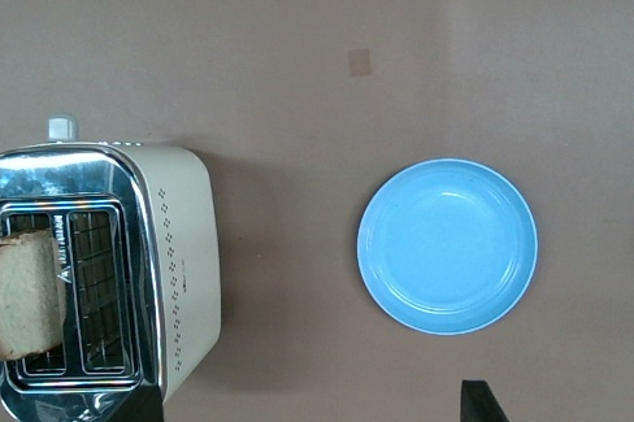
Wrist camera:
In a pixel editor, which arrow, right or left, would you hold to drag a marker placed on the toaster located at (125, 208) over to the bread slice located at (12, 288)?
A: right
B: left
B
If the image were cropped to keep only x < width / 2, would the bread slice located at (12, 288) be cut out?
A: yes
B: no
B
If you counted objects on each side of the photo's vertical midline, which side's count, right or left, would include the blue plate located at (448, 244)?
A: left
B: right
B
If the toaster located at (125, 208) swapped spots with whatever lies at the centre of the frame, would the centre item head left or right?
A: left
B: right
A
